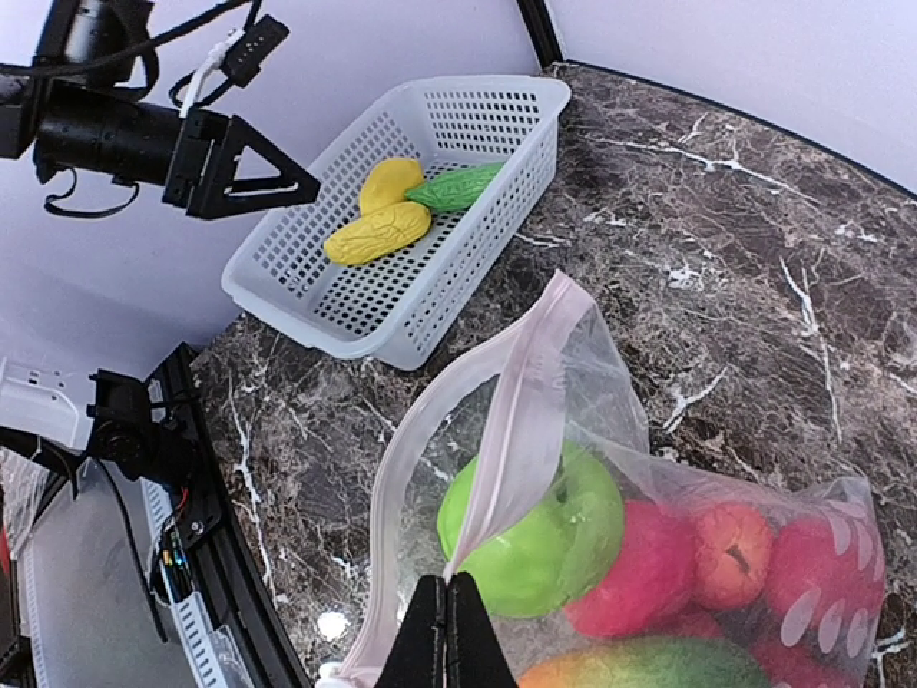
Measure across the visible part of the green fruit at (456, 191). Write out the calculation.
Real span ≈ 4.4 cm
Endpoints: (453, 170), (459, 210)
Apparent span = √((459 − 453)² + (210 − 170)²) = 40 px
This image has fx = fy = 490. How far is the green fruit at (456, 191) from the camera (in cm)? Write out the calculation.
Depth = focal length × real span / apparent span = 490 × 4.4 / 40 = 53.9 cm
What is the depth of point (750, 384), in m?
0.317
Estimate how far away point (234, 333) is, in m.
0.599
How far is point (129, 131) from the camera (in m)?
0.251
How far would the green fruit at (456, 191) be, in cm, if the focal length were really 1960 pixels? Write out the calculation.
Depth = focal length × real span / apparent span = 1960 × 4.4 / 40 = 215.6 cm
